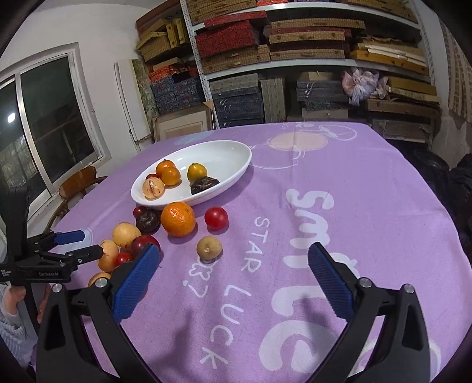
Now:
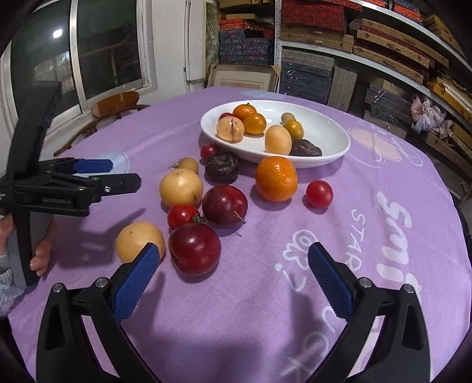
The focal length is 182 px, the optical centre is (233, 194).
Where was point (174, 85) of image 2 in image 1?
[125, 149]
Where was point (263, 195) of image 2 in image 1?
[170, 234]
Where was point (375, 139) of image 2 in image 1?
[298, 136]
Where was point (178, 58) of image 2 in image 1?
[121, 122]
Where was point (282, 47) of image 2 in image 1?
[208, 81]
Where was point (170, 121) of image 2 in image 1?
[117, 192]
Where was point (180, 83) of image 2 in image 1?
[130, 146]
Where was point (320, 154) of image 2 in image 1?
[216, 183]
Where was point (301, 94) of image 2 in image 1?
[238, 118]
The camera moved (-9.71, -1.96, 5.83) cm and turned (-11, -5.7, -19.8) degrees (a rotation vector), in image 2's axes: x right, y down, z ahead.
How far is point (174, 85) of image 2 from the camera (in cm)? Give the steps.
In image 1: (125, 149)
Lens distortion: too large to triangulate
Depth: about 127.0 cm
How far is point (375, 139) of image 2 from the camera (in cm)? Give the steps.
In image 1: (298, 136)
Lens distortion: too large to triangulate
Depth: about 36.2 cm
